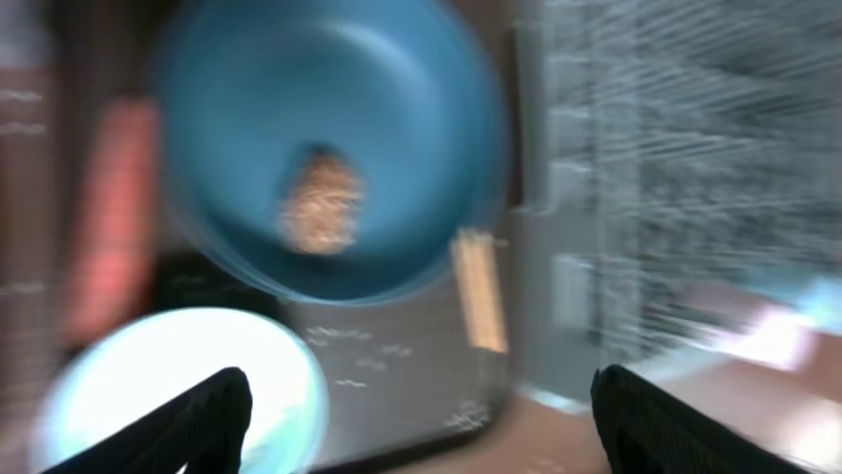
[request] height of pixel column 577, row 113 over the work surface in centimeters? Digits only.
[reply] 5.4
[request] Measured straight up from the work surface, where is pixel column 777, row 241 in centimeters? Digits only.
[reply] 1.7
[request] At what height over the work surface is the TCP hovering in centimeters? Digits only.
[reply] 20.4
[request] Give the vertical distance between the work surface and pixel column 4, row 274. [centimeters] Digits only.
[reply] 0.0
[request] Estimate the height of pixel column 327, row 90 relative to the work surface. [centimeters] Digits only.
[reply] 0.0
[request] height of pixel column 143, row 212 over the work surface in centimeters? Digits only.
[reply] 1.8
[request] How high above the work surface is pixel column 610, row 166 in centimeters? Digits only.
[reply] 7.8
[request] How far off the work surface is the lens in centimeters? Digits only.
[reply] 28.7
